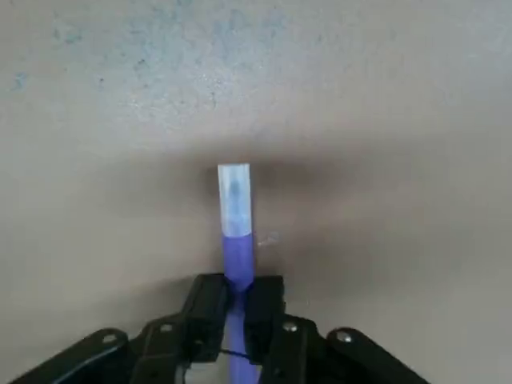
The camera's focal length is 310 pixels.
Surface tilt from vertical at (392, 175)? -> 90 degrees
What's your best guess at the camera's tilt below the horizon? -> 79 degrees
